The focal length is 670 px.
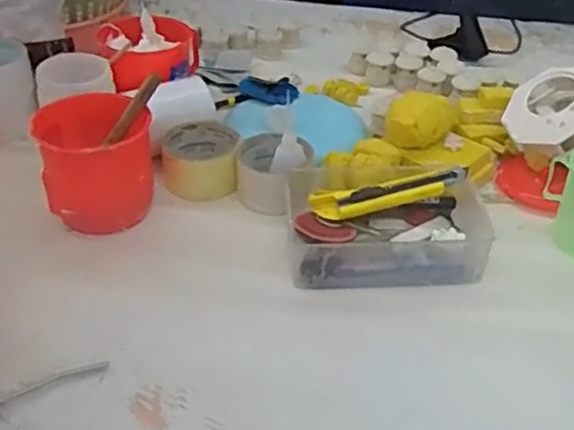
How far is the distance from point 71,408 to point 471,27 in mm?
833

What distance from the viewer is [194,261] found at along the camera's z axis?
68.5cm

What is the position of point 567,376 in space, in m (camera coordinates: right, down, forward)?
(0.247, 0.142, 0.587)

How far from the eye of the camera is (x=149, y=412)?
543mm

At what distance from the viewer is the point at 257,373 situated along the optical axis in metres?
0.566

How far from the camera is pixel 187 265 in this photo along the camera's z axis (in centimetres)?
68.2

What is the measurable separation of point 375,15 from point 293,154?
22.35 inches

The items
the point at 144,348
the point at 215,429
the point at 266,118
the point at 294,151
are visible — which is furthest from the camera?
the point at 266,118

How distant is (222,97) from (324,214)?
1.068 feet

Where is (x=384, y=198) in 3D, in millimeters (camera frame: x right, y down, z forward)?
(105, -18, 717)

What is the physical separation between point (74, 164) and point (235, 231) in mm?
175

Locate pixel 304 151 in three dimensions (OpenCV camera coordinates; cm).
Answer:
(2.0, -7.2, 75.5)

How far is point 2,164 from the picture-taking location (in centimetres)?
84.0

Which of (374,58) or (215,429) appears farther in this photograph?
(374,58)

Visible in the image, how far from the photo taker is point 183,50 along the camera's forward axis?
2.814ft

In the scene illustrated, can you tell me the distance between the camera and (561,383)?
58.1cm

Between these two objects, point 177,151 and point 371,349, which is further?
point 177,151

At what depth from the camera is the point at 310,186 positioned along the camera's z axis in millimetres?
749

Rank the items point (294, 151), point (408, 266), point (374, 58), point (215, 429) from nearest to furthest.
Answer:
point (215, 429), point (408, 266), point (294, 151), point (374, 58)

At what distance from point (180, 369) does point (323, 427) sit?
132 millimetres

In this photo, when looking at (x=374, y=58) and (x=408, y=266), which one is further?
(x=374, y=58)

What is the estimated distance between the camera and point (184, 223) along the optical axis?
0.741 meters

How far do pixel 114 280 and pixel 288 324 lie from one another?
0.182m
